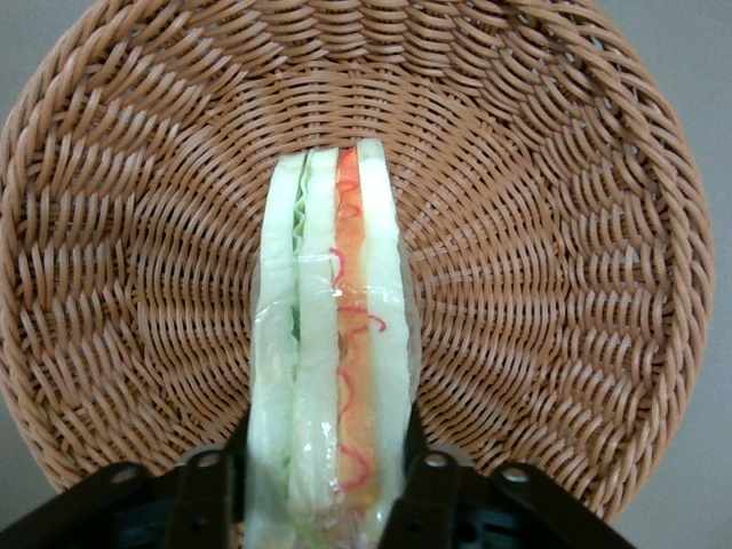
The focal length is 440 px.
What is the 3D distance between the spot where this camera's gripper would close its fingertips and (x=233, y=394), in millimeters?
84

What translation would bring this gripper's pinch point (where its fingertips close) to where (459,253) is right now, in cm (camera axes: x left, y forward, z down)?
(-5.5, 4.9, -6.5)

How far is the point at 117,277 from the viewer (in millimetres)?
219

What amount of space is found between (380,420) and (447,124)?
0.460ft

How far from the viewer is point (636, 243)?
18.1cm

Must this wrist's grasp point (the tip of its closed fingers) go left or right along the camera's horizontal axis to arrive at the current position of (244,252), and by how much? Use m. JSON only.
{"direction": "left", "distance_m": 0.049}

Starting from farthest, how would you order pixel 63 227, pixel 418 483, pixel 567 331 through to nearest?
pixel 567 331
pixel 63 227
pixel 418 483

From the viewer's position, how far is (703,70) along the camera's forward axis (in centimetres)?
21.3

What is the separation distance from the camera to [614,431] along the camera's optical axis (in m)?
0.191

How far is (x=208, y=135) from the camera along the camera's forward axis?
207mm

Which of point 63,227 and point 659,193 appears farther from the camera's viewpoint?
point 63,227

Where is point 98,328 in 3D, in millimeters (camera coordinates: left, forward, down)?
(130, 212, 23)

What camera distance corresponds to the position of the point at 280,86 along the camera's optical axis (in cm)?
20.2

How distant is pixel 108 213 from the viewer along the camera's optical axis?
8.01 inches

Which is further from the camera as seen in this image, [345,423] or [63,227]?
[63,227]

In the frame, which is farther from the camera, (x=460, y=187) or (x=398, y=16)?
(x=460, y=187)

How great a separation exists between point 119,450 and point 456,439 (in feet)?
0.538

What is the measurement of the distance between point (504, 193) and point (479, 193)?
12 millimetres

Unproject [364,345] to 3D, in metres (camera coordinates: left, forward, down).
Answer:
(0.001, 0.129, 0.019)

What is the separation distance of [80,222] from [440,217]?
6.39 inches

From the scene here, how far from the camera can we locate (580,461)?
0.196 metres

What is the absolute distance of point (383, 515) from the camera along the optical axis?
11.6cm

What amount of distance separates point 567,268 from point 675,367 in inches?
2.48

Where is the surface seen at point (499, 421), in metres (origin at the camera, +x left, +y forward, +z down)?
(-0.066, 0.225, 0.072)

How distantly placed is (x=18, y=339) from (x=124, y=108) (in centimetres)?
10.6

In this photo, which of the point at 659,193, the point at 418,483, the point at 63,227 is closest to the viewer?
the point at 418,483

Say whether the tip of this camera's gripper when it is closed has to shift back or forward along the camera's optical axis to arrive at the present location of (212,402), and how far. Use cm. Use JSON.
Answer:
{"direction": "forward", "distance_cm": 6.4}
